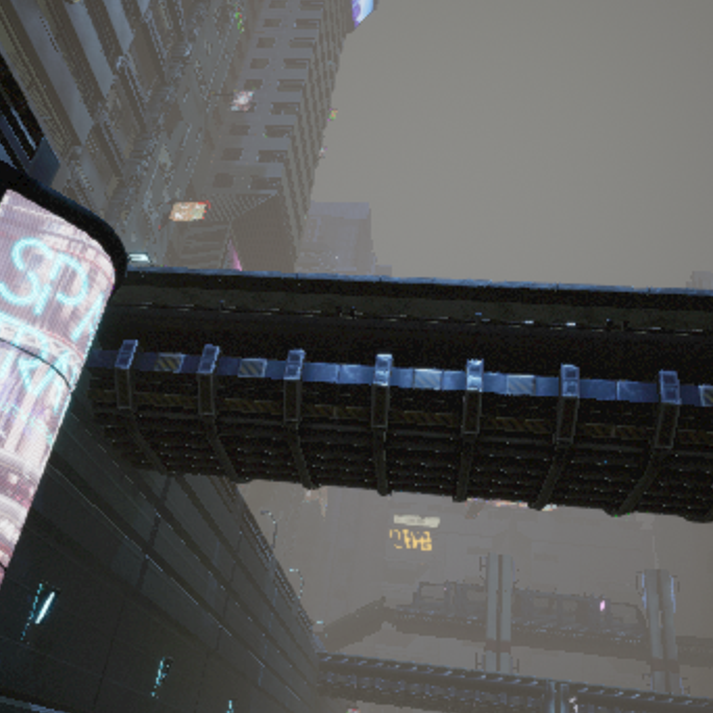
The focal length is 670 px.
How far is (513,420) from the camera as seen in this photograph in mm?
9646

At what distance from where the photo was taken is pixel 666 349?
31.6 ft

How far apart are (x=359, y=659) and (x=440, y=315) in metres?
30.6

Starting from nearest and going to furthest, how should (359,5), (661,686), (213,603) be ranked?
(213,603), (661,686), (359,5)

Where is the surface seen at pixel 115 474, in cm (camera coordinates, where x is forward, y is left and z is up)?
(1156, 427, -212)

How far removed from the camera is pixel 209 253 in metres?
50.2

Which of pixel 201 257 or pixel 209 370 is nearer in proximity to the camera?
pixel 209 370

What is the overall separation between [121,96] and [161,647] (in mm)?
32328

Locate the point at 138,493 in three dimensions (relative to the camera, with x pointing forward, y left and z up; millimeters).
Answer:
(12463, 4184, -2653)

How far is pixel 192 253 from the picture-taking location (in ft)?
165

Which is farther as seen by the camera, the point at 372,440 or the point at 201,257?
the point at 201,257

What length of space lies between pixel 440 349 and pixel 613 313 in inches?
102

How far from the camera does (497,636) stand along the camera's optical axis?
56802 millimetres

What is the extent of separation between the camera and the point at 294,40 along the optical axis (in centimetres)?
6527

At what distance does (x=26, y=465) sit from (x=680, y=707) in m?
35.7

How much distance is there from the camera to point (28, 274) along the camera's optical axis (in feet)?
30.7

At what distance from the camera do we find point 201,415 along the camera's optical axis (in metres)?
10.3

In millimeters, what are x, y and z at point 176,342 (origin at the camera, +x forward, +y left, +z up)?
(10680, 2877, 162)

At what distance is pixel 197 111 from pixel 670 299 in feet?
148

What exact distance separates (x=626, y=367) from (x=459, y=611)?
5533 centimetres

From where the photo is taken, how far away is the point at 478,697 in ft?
110

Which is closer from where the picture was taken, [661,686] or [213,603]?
[213,603]

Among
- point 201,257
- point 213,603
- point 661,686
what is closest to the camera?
point 213,603
